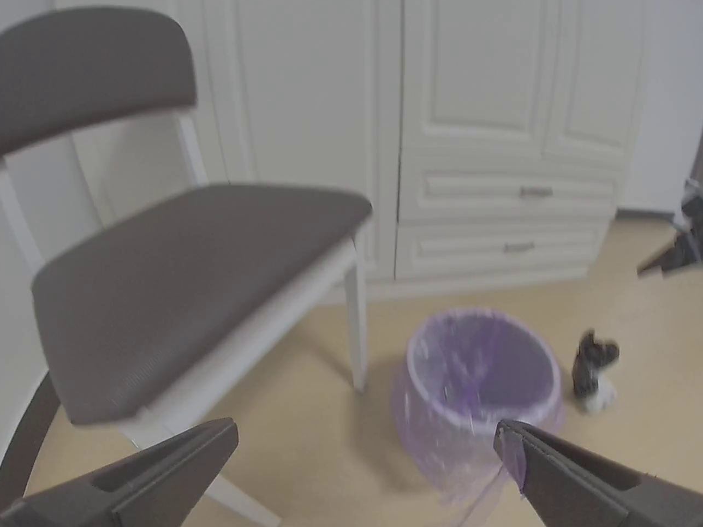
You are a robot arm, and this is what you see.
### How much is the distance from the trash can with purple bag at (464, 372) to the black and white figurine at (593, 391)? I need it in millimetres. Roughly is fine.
335 millimeters

